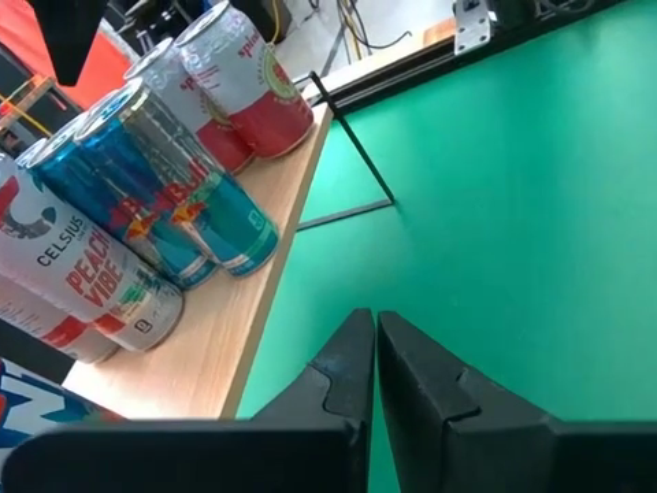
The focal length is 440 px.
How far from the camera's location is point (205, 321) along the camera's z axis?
30.9 centimetres

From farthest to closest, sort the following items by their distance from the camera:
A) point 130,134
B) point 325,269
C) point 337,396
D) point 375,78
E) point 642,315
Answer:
point 375,78 → point 325,269 → point 642,315 → point 130,134 → point 337,396

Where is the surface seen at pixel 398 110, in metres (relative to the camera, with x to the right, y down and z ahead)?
(0.103, -0.200, 0.651)

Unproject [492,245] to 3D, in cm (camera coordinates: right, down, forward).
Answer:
(15.1, -0.1, 40.8)

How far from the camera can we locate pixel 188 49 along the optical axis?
13.55 inches

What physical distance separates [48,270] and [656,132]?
1.607 feet

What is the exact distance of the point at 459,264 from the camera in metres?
0.415

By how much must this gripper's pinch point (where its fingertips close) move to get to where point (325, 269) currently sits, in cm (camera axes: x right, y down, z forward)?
(-1.5, 0.6, 40.9)

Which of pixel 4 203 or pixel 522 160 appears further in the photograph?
pixel 522 160

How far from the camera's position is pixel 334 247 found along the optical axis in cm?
53.4

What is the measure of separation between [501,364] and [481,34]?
1.578 ft

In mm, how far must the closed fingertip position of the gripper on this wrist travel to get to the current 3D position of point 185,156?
196

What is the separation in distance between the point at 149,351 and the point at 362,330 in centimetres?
27.6

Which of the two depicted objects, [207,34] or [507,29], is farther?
[507,29]

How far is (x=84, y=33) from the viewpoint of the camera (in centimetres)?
30.2

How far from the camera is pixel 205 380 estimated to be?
0.888 feet

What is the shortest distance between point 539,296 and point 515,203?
4.32 inches

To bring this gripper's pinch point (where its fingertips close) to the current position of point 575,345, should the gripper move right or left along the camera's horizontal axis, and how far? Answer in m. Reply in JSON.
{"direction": "right", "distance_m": 0.166}

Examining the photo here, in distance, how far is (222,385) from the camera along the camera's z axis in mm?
260

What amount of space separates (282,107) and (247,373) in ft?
0.727

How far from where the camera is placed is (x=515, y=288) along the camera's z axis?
1.210ft

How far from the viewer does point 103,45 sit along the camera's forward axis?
184.47 inches

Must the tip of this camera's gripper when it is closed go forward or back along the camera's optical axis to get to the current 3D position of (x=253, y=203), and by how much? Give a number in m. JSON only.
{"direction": "forward", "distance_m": 0.200}

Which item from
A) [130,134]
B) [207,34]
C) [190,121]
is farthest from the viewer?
[190,121]

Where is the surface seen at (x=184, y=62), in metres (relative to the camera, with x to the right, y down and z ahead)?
(-0.115, -0.147, 0.356)

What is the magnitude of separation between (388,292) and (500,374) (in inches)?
5.59

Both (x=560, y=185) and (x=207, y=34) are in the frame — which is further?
(x=560, y=185)
